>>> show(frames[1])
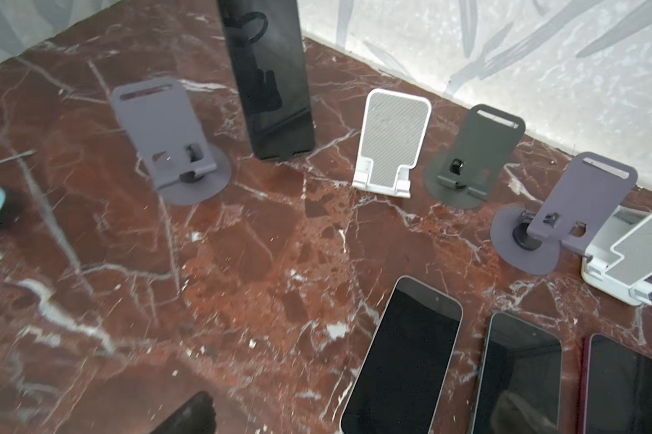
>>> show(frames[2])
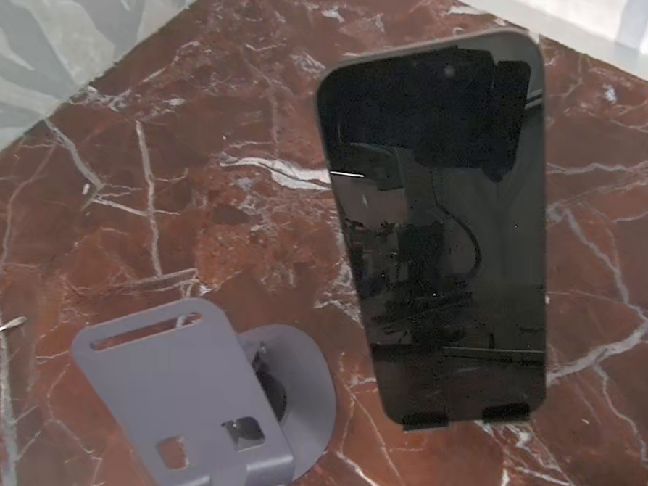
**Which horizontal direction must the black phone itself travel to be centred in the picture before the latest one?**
left

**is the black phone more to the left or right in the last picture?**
right

